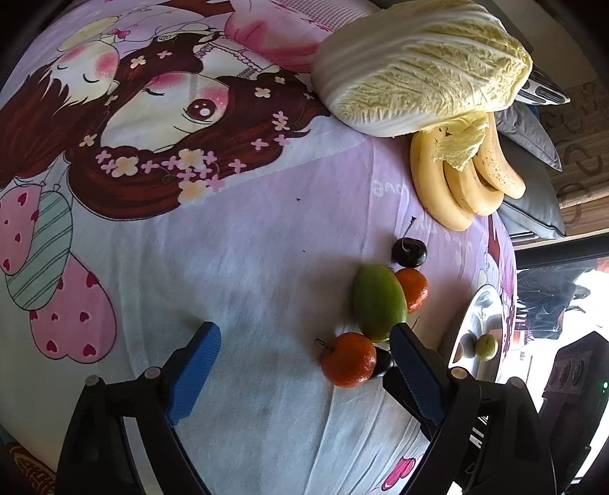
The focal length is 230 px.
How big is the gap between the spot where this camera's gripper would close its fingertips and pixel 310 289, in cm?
2.4

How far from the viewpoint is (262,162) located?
14.1 cm

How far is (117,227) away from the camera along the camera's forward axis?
3.79 inches

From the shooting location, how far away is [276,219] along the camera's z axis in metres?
0.142

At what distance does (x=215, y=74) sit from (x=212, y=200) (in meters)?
0.110

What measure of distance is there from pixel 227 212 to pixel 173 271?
0.046 metres

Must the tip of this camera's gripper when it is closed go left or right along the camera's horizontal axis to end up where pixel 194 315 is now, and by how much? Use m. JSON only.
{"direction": "left", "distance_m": 0.058}

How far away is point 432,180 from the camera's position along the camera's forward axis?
7.61 inches

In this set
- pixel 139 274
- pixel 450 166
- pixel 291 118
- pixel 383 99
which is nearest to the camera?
pixel 139 274

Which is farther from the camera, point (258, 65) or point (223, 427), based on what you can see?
point (258, 65)

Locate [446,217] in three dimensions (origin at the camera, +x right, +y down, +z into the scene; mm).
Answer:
(162, -51, 226)

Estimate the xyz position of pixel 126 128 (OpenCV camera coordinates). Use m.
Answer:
(-0.114, -0.086, 0.099)

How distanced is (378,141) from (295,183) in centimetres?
11.0

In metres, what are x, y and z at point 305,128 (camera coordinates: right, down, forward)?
(0.001, -0.103, 0.160)

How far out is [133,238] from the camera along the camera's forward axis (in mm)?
101

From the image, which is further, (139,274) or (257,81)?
(257,81)

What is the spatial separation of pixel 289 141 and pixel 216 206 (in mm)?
72

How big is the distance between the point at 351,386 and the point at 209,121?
0.196 meters

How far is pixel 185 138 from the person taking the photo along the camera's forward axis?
0.388 feet

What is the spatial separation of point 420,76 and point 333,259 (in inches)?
5.49

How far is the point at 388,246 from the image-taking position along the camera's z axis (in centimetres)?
18.5

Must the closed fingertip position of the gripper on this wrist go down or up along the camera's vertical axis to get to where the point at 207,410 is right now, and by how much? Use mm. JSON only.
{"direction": "down", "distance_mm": 51}

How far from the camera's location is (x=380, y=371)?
0.488ft

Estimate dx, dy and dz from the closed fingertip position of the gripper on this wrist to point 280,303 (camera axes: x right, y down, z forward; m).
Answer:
(-0.014, -0.010, 0.007)

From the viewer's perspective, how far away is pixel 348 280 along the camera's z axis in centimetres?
16.2

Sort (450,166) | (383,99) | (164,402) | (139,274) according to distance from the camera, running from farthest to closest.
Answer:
(450,166) → (383,99) → (139,274) → (164,402)

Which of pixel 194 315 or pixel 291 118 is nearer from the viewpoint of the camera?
pixel 194 315
